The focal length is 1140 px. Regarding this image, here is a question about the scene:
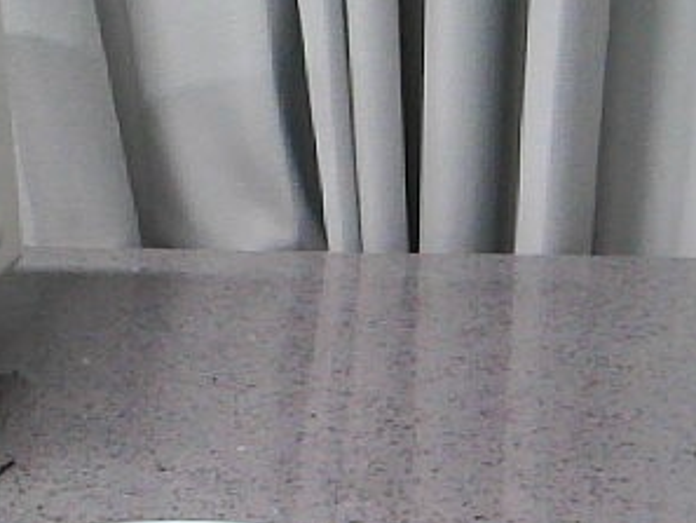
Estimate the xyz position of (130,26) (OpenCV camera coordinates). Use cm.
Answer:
(-12.9, -13.8, 68.5)

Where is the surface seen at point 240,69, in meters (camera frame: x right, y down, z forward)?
(-0.063, -0.113, 0.678)

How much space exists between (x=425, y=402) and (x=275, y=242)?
271 millimetres

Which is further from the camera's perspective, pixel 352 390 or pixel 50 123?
pixel 50 123

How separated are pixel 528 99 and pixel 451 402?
26.0 centimetres

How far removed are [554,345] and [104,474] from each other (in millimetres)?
222

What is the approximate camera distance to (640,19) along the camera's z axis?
26.87 inches

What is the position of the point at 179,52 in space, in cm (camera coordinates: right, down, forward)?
(-10.0, -12.3, 68.3)

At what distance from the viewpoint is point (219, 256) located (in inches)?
26.04

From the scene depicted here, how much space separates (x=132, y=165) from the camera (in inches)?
27.59

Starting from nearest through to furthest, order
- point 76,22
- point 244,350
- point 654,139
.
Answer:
1. point 244,350
2. point 76,22
3. point 654,139

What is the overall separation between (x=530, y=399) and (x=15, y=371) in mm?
217

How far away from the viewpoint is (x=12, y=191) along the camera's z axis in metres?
0.520

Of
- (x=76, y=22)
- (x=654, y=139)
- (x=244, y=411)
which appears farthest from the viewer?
(x=654, y=139)

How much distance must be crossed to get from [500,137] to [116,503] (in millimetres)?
381

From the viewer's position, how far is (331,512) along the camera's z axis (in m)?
0.367

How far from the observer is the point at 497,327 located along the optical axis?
542mm

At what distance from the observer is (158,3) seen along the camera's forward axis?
679 mm

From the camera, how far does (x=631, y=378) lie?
1.576ft

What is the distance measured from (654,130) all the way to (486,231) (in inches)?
4.60

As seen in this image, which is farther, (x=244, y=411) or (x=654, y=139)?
(x=654, y=139)

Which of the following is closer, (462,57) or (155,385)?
(155,385)

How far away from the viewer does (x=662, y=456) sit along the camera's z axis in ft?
1.346
